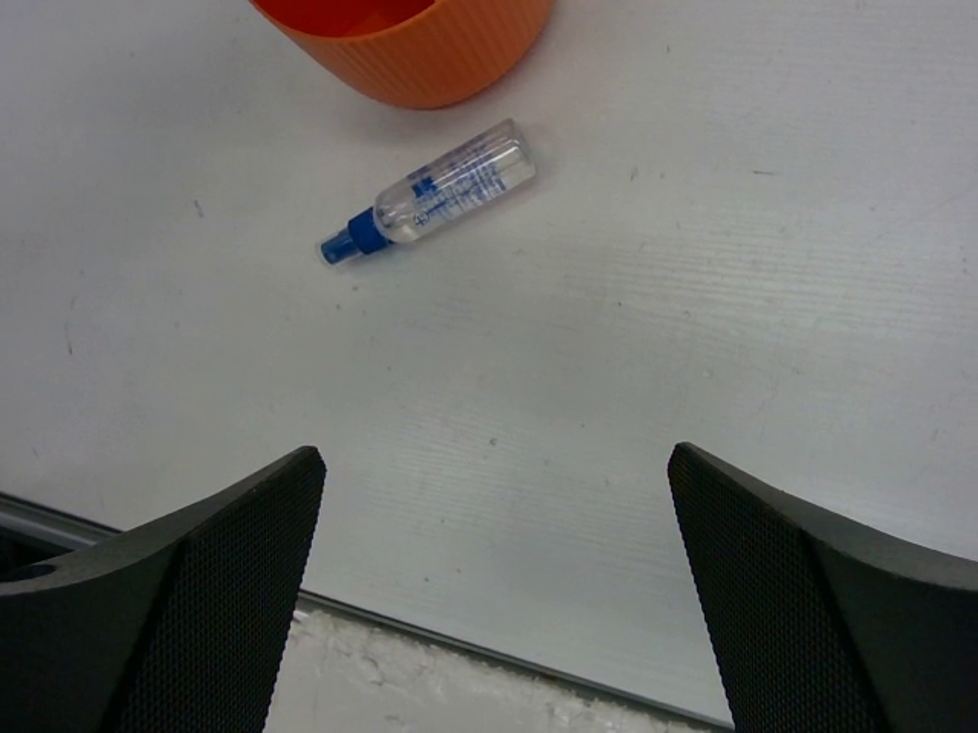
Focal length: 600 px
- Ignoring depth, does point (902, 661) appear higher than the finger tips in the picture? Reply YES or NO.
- NO
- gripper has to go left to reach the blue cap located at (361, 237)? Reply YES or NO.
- YES
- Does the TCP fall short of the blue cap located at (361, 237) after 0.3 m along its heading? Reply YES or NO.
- NO
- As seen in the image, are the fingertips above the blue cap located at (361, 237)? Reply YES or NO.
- NO
